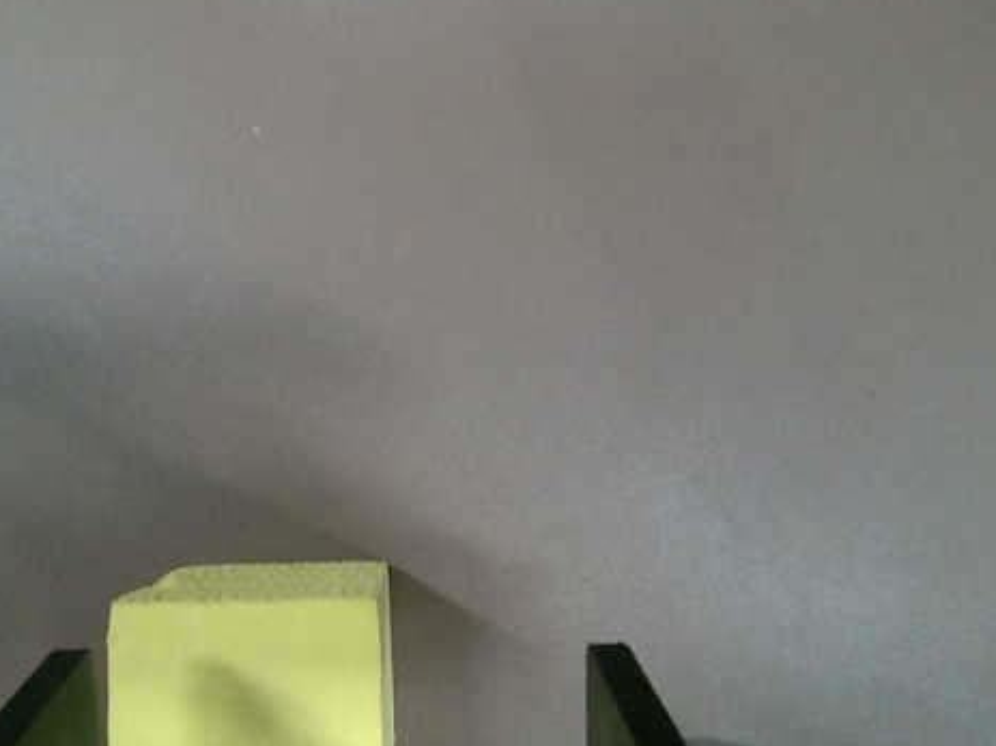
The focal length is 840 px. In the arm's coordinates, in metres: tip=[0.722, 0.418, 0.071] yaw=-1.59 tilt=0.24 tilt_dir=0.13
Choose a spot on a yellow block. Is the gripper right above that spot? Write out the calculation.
Yellow block: pixel (248, 671)
Where the gripper would land: (349, 642)
Offset right in the image: about -0.022 m
Offset up in the image: about -0.005 m
Image right, in the arm's axes = (cos(yaw), sin(yaw)) = (cos(-1.59), sin(-1.59)) = (-0.019, -1.000)
Image up, in the arm's axes = (-sin(yaw), cos(yaw)) = (1.000, -0.019)
Move = offset right * image right + offset up * image up = -0.022 * (-0.019, -1.000) + (-0.005) * (1.000, -0.019) = (-0.005, 0.022) m
Goal = tip + move = (0.722, 0.418) + (-0.005, 0.022) = (0.717, 0.440) m
Length of the move = sqrt((-0.005)^2 + 0.022^2) = 0.023 m
Lined up (within 0.02 m)? 0.023 >= 0.02, so no
